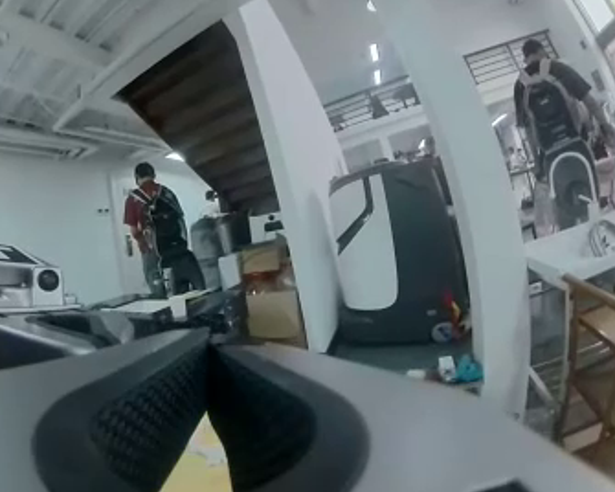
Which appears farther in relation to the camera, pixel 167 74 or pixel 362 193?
pixel 167 74

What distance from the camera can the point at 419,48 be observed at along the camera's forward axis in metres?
1.079

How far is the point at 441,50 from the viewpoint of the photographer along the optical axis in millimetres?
1058

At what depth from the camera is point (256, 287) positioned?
2050mm

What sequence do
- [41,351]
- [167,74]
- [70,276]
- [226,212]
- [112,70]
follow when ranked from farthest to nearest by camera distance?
1. [226,212]
2. [70,276]
3. [167,74]
4. [112,70]
5. [41,351]

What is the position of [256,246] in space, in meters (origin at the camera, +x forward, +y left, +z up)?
(2.154, 0.387, -0.012)

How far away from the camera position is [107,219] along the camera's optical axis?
10.025ft

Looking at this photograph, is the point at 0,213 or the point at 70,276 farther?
the point at 70,276

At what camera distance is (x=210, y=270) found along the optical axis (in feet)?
8.637

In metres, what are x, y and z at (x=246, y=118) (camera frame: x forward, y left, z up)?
(2.517, 0.539, 1.245)

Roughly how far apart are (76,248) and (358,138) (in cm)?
624.4

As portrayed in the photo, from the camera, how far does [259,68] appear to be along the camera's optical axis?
4.829 feet

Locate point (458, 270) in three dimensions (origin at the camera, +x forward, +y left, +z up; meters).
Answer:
(1.588, -0.826, -0.149)

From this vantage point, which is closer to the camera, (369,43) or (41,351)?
(41,351)

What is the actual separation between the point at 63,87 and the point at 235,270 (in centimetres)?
241.2

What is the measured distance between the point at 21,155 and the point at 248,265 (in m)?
2.894

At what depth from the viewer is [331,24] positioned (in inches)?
177.65

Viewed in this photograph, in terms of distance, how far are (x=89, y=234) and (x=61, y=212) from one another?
46.6 cm

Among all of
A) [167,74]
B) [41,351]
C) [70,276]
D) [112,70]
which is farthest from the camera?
[70,276]

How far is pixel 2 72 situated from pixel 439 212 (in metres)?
3.388

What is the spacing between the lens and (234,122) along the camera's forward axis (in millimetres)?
2533

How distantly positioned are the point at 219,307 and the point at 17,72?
2.568 m

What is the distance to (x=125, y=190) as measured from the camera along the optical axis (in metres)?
3.391
